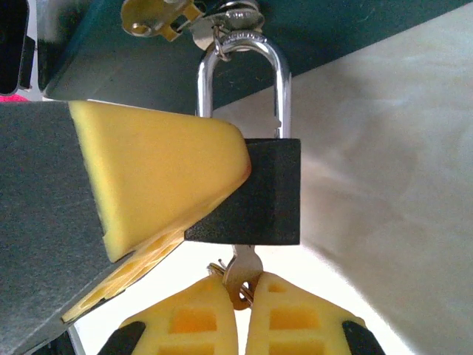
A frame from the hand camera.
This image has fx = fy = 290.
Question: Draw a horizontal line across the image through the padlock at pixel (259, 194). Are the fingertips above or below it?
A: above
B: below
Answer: B: below

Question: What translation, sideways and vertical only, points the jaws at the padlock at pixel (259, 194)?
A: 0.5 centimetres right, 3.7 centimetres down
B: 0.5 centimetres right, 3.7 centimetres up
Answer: B: 0.5 centimetres right, 3.7 centimetres up

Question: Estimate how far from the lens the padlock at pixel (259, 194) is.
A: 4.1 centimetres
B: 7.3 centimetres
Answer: B: 7.3 centimetres

